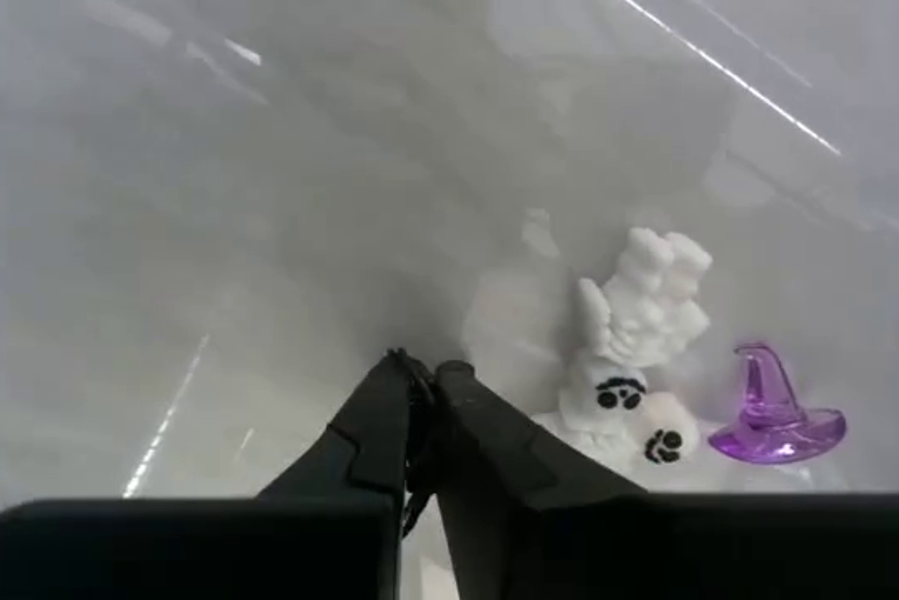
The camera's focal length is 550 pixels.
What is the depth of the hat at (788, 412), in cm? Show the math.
Physical size ≈ 2.2 cm
Endpoints: (741, 399), (845, 429)
Apparent size = sqrt((845 - 741)^2 + (429 - 399)^2) = 108 px
Depth = focal length * physical size / apparent size = 550 * 2.2 / 108 = 11.2 cm
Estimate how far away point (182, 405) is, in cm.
9.7
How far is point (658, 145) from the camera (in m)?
0.076
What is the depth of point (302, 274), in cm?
8.3
